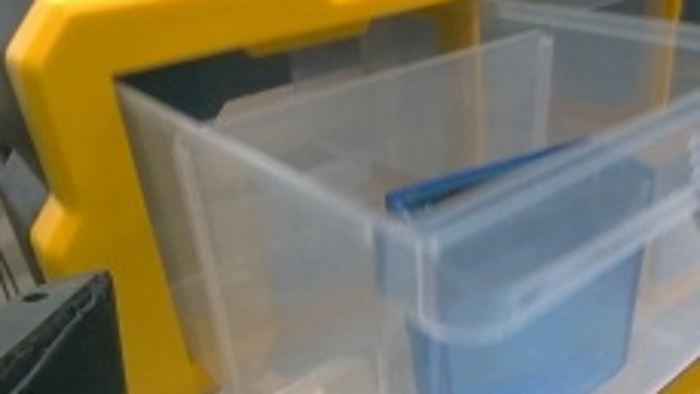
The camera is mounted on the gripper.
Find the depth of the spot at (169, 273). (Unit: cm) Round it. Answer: 17 centimeters.
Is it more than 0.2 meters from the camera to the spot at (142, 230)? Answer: No.
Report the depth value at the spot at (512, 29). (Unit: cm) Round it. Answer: 20 centimeters.
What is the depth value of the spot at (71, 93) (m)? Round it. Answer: 0.14 meters.
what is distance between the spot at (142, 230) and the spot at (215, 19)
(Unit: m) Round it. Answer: 0.05 meters.
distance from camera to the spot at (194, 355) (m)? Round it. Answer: 0.18 meters.
